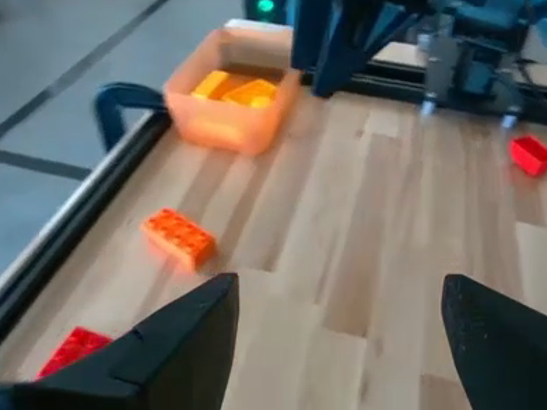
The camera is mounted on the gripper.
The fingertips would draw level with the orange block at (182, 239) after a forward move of 27.2 centimeters.
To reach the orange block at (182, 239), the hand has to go left.
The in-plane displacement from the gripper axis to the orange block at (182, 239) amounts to 12.2 centimeters left and 9.9 centimeters down.
